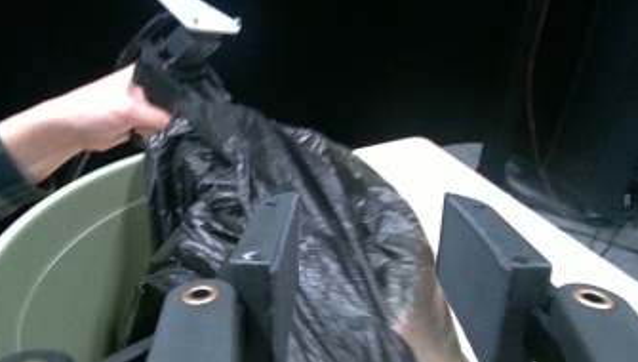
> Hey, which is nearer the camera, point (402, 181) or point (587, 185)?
Point (402, 181).
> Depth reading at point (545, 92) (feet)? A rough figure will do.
About 5 feet.
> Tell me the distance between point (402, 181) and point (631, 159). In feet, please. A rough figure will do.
About 4 feet.
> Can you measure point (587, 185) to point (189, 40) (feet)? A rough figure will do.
About 5 feet.
